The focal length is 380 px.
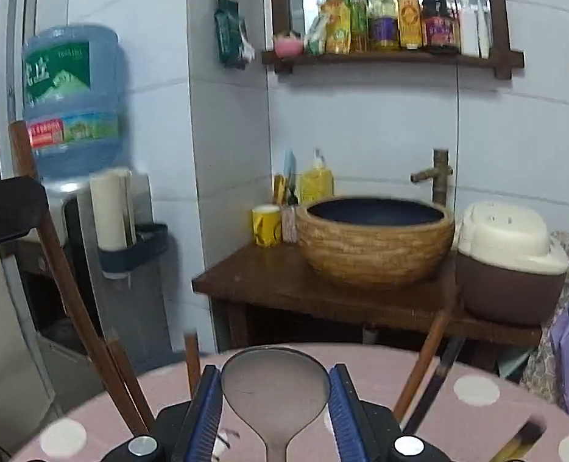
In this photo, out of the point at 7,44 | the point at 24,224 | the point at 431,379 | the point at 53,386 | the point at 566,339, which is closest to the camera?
the point at 24,224

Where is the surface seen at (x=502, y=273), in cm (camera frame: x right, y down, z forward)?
(37.6, 6.1, 56.3)

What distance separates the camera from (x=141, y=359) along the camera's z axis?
954mm

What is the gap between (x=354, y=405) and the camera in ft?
0.295

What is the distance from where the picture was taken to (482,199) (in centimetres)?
98.8

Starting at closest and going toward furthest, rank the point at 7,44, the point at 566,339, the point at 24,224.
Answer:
the point at 24,224 < the point at 566,339 < the point at 7,44

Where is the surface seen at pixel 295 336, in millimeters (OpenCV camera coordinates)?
(30, 284, 987)

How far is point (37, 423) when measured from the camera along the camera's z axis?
0.882 meters

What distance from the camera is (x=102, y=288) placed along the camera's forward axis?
81.0cm

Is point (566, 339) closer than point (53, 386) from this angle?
Yes

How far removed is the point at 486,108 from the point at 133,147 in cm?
97.6

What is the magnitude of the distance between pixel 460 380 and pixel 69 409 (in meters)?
1.134

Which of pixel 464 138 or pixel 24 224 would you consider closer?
pixel 24 224

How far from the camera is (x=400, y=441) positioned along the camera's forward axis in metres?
0.073

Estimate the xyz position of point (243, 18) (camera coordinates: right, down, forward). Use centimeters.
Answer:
(-11.5, -64.4, 99.2)

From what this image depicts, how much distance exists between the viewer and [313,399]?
0.383ft

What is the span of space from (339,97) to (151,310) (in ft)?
2.725

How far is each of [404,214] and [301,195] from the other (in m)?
0.317

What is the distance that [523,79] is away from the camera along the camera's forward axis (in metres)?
0.844

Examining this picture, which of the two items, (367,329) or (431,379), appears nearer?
(431,379)

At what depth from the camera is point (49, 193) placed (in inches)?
29.80

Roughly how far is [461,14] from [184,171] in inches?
33.07

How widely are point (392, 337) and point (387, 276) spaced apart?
0.532ft
